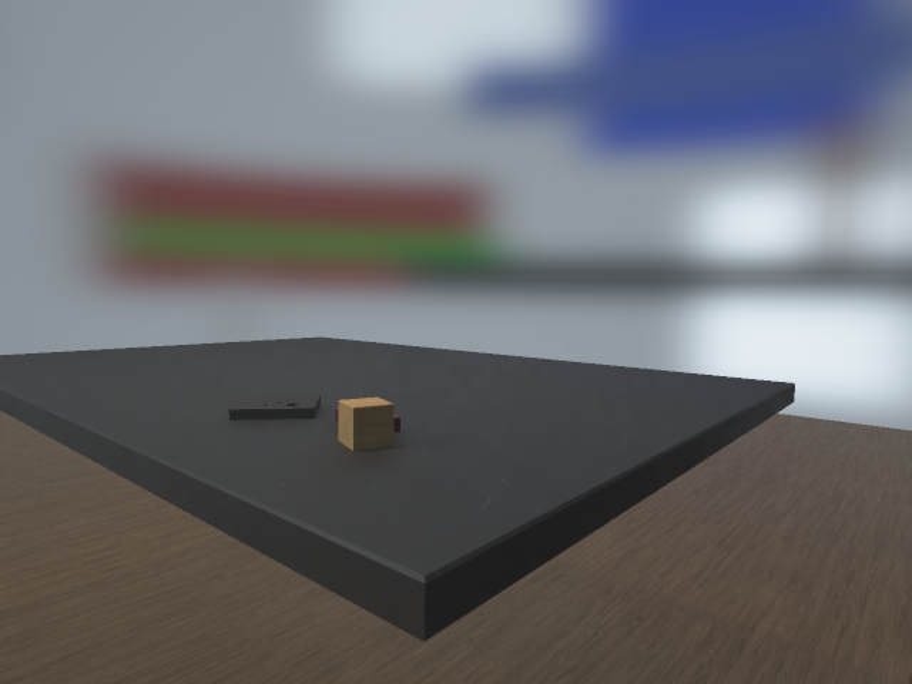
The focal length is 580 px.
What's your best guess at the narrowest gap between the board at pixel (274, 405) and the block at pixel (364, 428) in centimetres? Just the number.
9.2
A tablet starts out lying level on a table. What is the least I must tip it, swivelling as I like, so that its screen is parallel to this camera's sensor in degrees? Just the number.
85
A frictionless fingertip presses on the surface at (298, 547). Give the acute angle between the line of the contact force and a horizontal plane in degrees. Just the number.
0
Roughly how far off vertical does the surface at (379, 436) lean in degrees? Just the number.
0
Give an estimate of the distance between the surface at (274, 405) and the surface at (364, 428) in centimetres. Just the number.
15.9
